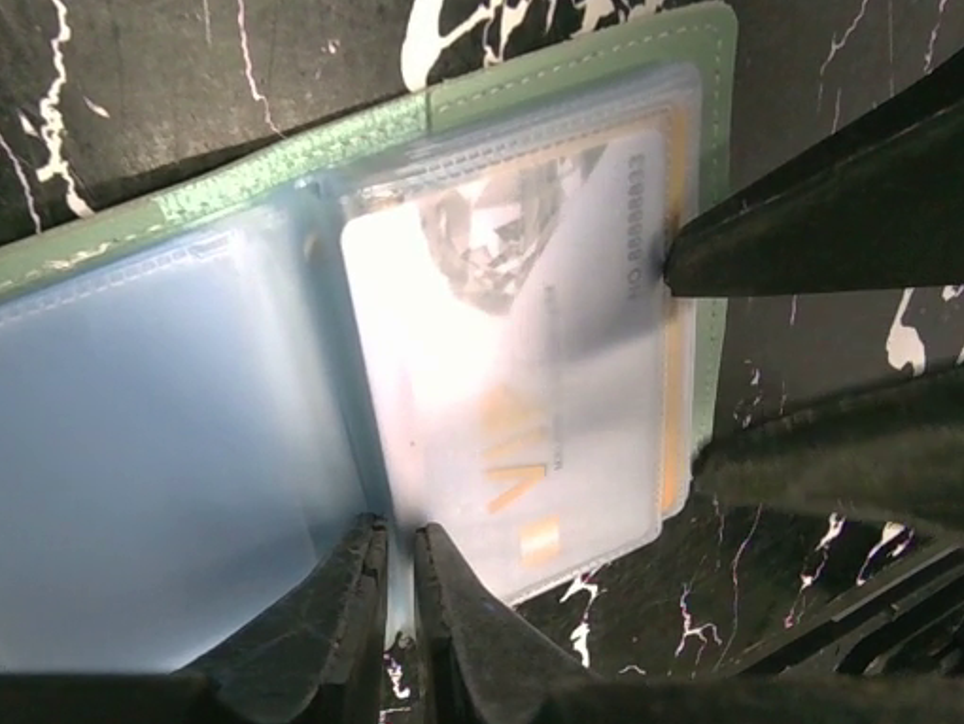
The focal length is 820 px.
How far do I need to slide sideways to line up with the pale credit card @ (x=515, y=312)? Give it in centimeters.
right: 1.9 centimeters
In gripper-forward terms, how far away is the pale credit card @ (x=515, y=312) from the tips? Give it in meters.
0.016 meters
